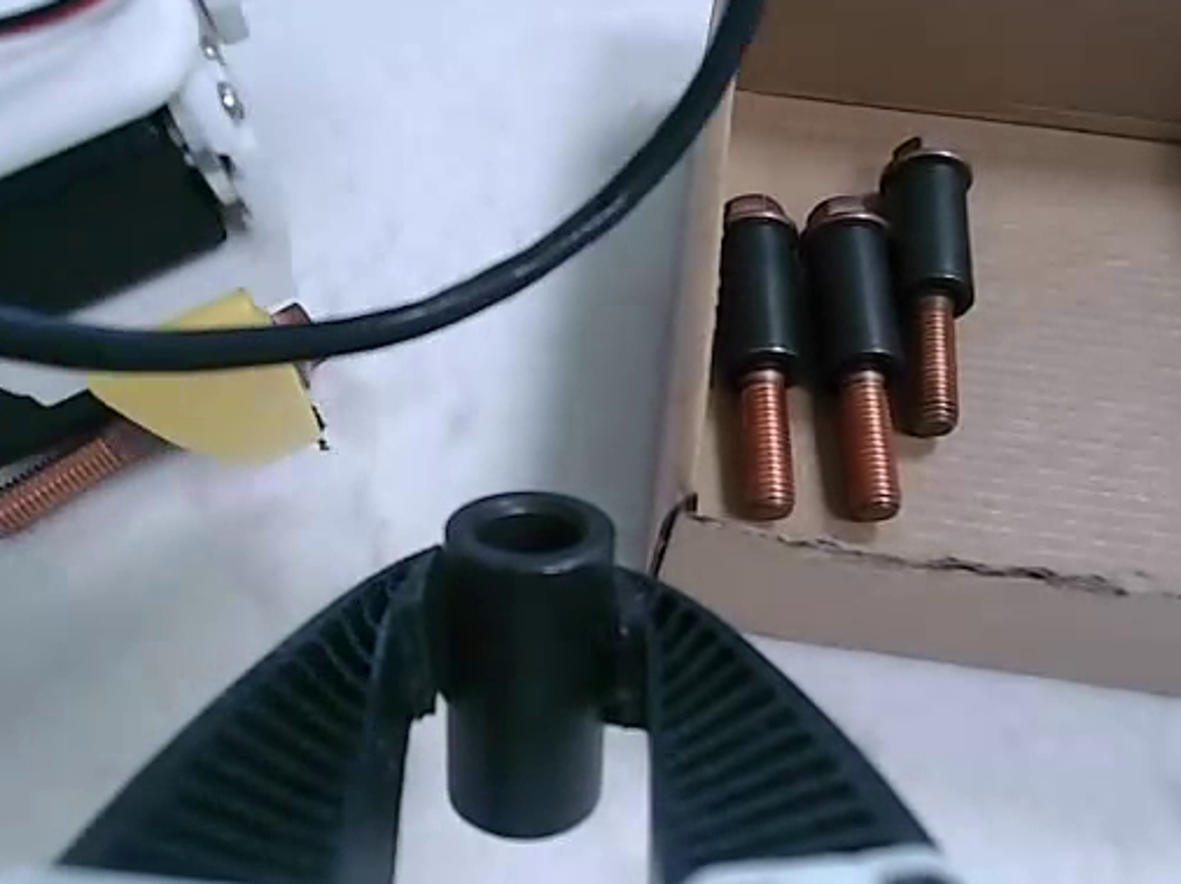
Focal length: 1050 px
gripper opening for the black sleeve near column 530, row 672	0.8 in
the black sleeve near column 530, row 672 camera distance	4.7 in
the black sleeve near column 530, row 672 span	1.7 in
